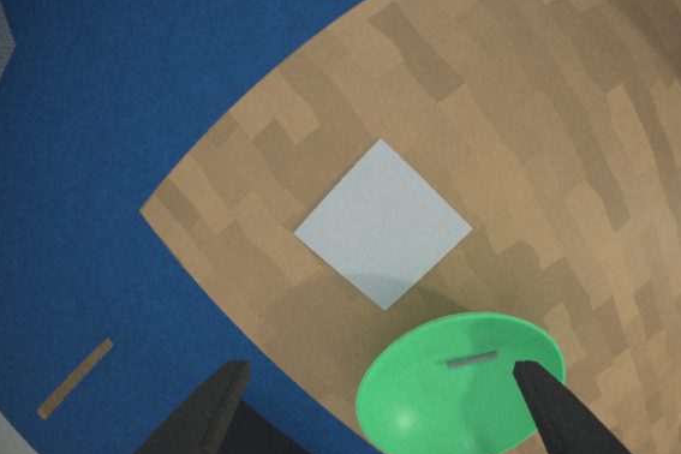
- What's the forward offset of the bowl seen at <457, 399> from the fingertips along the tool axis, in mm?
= 166
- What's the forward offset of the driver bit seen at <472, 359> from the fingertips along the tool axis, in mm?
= 161
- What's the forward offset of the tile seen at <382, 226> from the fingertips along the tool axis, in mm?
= 172
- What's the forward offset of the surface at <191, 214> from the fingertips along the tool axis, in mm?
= 174
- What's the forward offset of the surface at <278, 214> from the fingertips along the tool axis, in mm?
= 174
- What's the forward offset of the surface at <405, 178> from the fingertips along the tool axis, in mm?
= 172
